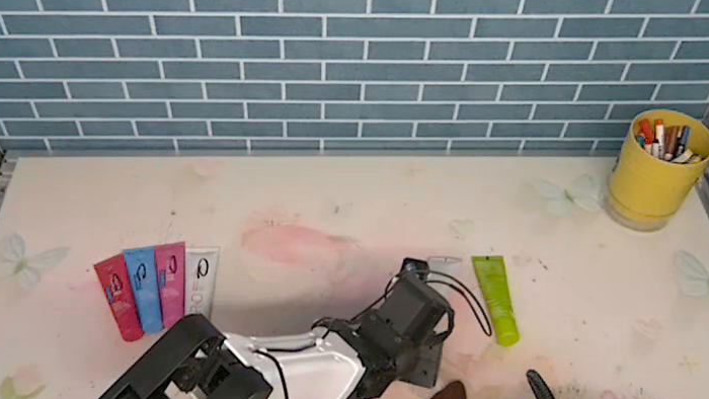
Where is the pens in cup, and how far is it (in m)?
(661, 140), 1.089 m
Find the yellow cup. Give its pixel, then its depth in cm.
(665, 155), 109.4 cm
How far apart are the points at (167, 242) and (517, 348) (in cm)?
52.5
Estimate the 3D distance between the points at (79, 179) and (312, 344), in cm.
68.1
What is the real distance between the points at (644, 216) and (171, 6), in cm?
75.3
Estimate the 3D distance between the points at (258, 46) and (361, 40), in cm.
15.1
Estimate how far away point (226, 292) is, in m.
1.07
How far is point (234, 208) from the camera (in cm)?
116.6
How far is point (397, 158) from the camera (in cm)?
126.6
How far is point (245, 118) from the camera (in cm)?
122.8
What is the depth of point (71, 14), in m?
1.07
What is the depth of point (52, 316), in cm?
103.2
